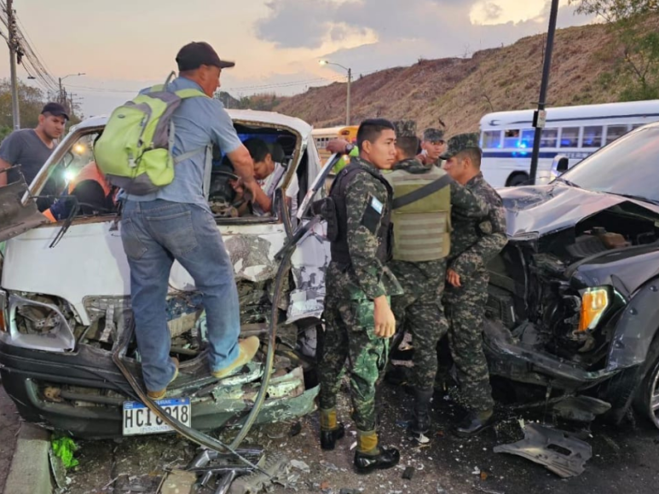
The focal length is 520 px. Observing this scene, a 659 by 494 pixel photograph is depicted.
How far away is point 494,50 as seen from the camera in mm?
53414

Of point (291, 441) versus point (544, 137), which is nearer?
point (291, 441)

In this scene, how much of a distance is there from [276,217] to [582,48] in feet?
136

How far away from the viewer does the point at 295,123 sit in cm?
385

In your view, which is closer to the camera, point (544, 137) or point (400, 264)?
point (400, 264)

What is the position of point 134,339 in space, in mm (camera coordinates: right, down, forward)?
(-1092, 517, 2845)

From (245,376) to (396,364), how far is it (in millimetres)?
1730

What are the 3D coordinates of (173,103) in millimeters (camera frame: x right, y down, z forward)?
(-768, -707, 2518)

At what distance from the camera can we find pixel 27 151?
467 cm

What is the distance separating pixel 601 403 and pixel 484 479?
2.71ft

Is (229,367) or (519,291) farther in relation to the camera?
(519,291)

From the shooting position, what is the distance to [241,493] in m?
2.62

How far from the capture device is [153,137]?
2.42 m

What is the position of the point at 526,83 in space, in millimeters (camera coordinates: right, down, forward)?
(13827, -11529, 37938)

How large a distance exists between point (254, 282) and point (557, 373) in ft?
6.03

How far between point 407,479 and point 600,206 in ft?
7.62

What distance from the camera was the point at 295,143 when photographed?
4124 millimetres

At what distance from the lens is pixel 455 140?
3.59 meters

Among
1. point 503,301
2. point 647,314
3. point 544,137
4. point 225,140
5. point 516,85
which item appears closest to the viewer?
point 225,140

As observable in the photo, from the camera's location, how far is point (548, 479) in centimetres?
301

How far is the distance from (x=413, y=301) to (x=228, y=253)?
119 centimetres

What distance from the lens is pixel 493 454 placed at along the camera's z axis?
3.25m

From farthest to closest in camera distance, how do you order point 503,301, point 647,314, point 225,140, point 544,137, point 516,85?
point 516,85 > point 544,137 > point 503,301 > point 647,314 > point 225,140
